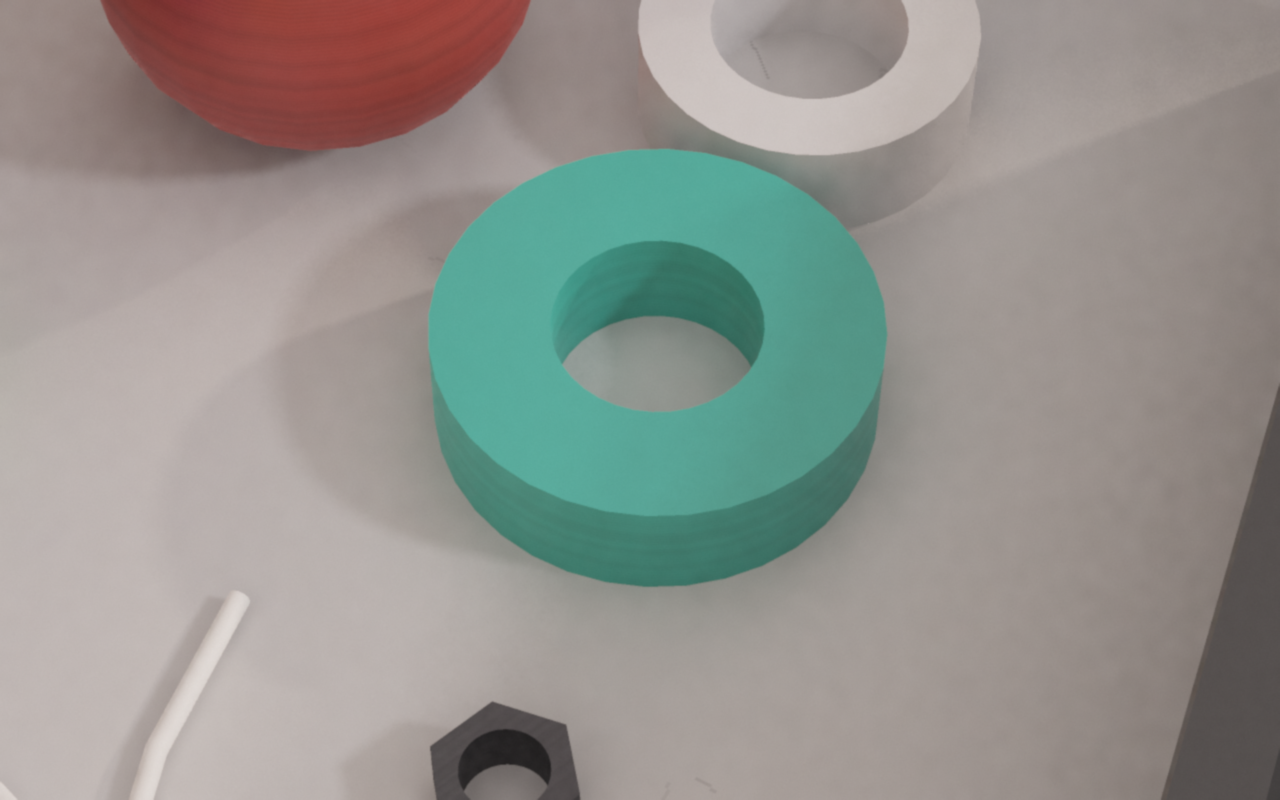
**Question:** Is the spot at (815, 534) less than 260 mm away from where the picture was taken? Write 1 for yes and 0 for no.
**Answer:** 0

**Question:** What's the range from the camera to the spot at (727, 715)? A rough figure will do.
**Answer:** Close to 437 mm.

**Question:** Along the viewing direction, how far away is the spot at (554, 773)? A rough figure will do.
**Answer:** Around 420 mm.

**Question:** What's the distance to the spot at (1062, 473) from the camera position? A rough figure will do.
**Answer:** It's about 462 mm away.

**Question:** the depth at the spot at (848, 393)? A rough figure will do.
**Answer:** Roughly 447 mm from the viewpoint.

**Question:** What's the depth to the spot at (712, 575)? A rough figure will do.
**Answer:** It's roughly 449 mm from the lens.

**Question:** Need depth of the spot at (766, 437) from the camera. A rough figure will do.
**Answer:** Close to 442 mm.

